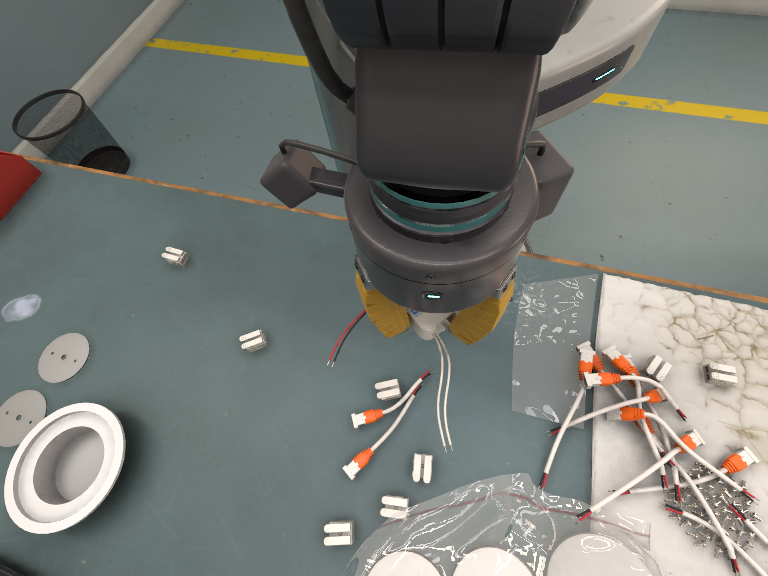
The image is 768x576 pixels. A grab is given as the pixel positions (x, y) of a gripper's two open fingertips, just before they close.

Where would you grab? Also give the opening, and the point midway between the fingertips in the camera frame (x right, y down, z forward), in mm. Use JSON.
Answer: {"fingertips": [[378, 375], [403, 441]], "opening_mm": 67, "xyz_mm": [6, 118, 375]}

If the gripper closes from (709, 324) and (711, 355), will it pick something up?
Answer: No

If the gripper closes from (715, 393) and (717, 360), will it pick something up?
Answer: Yes

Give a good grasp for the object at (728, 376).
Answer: [[713, 356], [718, 396]]

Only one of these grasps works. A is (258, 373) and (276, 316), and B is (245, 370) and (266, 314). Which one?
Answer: B

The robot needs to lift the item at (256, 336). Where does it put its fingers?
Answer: [[251, 327], [260, 358]]

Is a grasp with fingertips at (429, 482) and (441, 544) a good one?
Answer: No

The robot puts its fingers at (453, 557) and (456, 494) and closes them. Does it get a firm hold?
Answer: No

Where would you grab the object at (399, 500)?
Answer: [[392, 531], [397, 482]]

